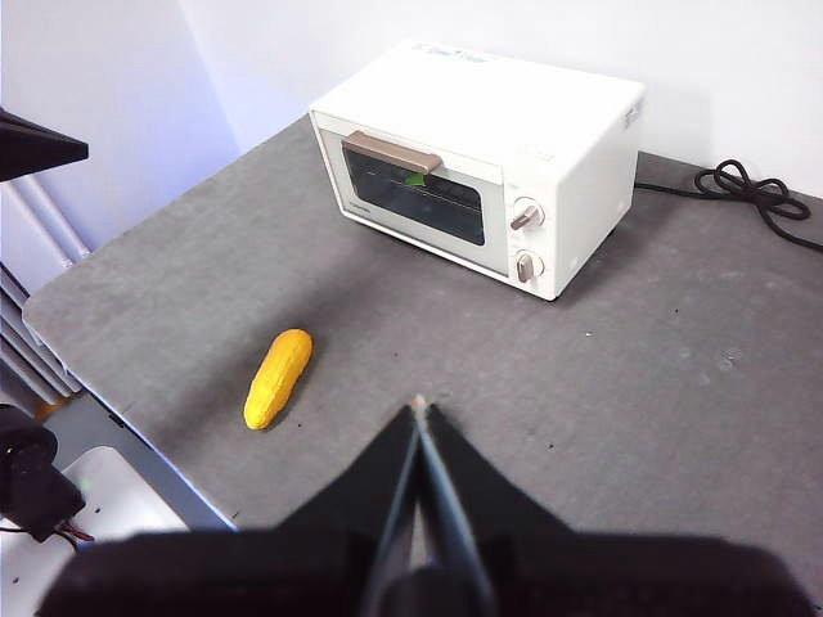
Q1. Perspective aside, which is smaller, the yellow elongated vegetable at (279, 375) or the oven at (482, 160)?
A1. yellow elongated vegetable

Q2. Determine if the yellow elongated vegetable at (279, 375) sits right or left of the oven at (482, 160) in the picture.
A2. left

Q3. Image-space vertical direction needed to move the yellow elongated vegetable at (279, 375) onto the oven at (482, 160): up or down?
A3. up

